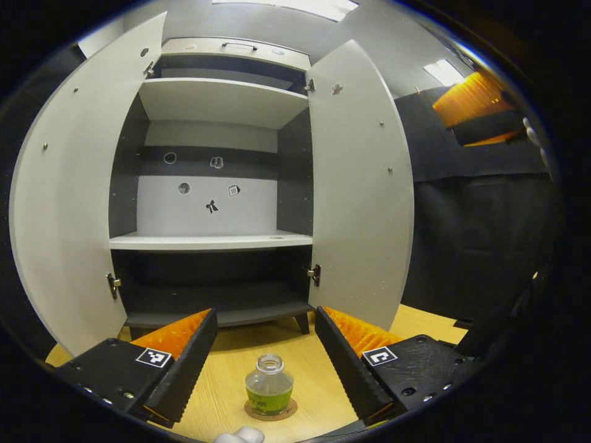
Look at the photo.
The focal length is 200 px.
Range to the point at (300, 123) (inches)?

21.5 in

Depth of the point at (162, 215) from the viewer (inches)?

21.3 in

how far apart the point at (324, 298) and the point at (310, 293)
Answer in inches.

2.4 in

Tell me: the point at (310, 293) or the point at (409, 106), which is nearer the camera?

the point at (310, 293)

